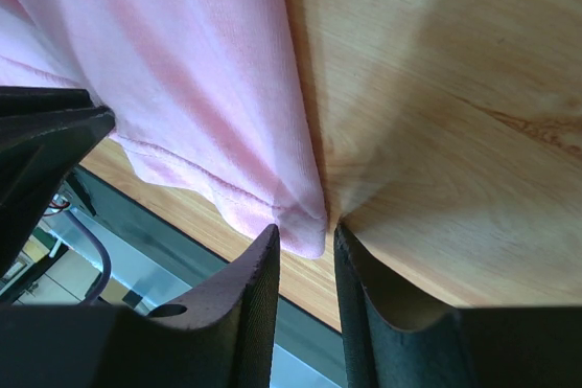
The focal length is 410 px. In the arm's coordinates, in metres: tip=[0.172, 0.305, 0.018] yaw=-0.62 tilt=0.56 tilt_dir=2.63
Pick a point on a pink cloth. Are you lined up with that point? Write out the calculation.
Pink cloth: at (163, 21)
Going straight down, the gripper lands at: (308, 232)
Gap right in the image ≈ -0.046 m
Gap up in the image ≈ 0.070 m
Image right, in the arm's axes = (cos(yaw), sin(yaw)) = (cos(-0.62), sin(-0.62)) = (0.814, -0.581)
Image up, in the arm's axes = (-sin(yaw), cos(yaw)) = (0.581, 0.814)
Move = gap right × image right + gap up × image up = -0.046 × (0.814, -0.581) + 0.070 × (0.581, 0.814) = (0.003, 0.084) m
Goal = tip + move = (0.172, 0.305) + (0.003, 0.084) = (0.175, 0.389) m
Length of the move = √(0.003² + 0.084²) = 0.084 m
Lined up (within 0.02 m)? 0.084 ≥ 0.02, so no
